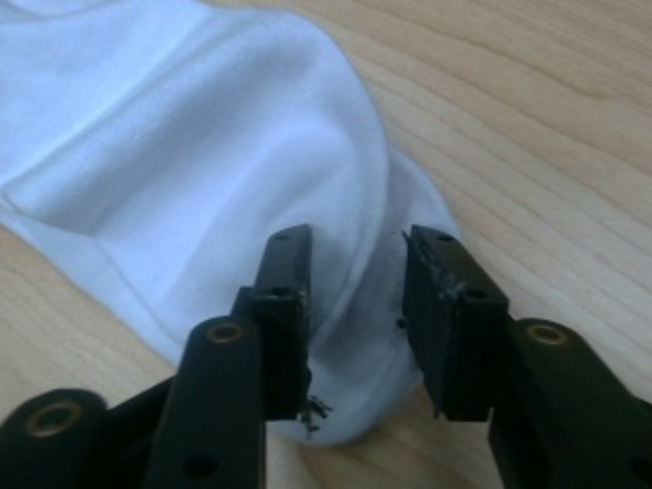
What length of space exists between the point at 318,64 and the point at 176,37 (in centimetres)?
4.0

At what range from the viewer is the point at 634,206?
0.123 metres

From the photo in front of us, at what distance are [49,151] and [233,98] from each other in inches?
1.96

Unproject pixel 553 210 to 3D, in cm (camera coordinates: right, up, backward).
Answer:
(6.3, 0.9, -12.3)

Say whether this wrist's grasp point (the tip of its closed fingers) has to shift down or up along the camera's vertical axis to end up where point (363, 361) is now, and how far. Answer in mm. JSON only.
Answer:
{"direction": "down", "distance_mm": 19}

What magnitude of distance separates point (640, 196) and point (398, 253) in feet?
0.247

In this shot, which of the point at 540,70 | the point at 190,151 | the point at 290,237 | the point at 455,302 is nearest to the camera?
the point at 455,302

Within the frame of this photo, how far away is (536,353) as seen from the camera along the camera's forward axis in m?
0.066

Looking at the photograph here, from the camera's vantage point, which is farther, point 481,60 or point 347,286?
point 481,60

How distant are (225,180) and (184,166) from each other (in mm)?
11

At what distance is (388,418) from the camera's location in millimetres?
100

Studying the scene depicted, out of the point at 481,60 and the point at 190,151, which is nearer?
the point at 190,151

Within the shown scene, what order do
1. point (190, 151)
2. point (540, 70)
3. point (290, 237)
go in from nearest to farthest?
point (290, 237) < point (190, 151) < point (540, 70)

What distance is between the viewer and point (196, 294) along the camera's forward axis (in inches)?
3.94

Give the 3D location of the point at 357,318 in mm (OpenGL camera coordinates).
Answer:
(7, -16, -98)

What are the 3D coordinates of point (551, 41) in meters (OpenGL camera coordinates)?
(0.070, 0.063, -0.138)

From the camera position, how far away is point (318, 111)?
4.50 inches

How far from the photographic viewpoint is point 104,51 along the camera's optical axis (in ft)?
0.396

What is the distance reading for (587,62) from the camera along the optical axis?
135mm

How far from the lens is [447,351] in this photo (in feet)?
0.244

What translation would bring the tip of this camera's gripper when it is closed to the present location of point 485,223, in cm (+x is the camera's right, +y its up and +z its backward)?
(3.8, 1.2, -1.1)

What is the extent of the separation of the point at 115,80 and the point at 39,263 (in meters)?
0.057

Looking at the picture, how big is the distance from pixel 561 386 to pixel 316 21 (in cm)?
13.0

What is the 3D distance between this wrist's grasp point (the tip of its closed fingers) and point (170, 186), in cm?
5.2

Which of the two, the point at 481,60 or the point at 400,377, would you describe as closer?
the point at 400,377

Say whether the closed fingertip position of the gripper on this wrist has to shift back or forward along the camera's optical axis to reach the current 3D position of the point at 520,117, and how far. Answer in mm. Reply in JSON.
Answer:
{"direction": "forward", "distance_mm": 19}

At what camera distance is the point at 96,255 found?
0.361ft
